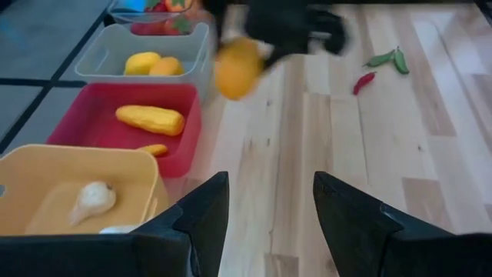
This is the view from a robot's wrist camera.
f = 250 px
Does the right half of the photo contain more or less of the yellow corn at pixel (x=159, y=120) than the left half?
less
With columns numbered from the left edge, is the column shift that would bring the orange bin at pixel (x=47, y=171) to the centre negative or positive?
positive
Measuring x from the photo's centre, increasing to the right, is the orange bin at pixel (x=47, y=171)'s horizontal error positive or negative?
negative
